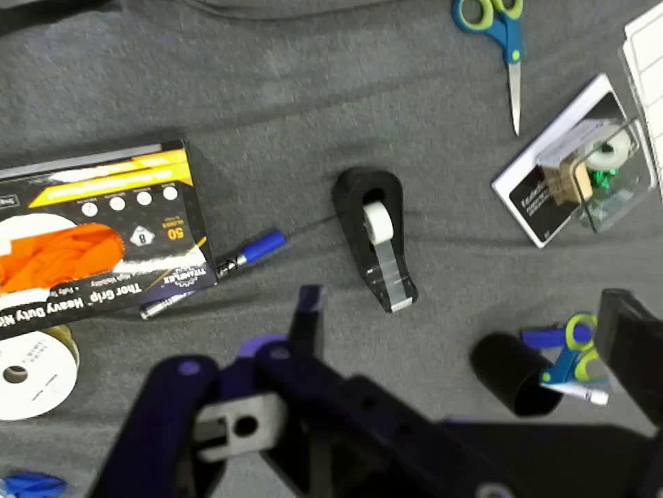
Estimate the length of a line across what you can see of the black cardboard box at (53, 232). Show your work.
Physical span ~ 13.5 cm
Opposite edges: (36, 164), (75, 320)
Span in pixels = sqrt((75 - 36)**2 + (320 - 164)**2) = 161 px
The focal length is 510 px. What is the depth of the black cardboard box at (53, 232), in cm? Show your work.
Distance from the camera = focal length * physical span / span in pixels = 510 * 13.5 / 161 = 42.8 cm
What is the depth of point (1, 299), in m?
0.414
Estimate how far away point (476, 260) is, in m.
0.659
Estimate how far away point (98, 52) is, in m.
0.437
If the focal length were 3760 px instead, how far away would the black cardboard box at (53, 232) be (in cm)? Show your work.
Distance from the camera = focal length * physical span / span in pixels = 3760 * 13.5 / 161 = 315.3 cm
